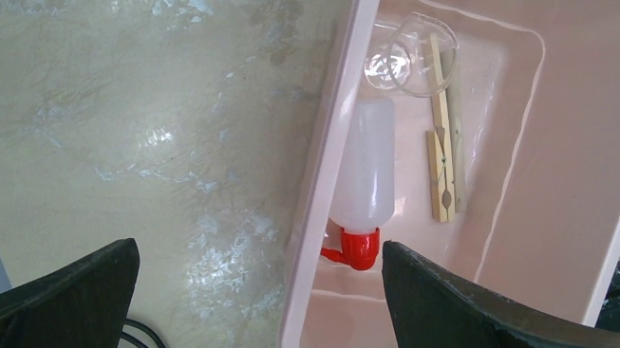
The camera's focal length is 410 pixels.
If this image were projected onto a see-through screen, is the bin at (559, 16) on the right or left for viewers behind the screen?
Left
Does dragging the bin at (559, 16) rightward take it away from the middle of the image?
Yes
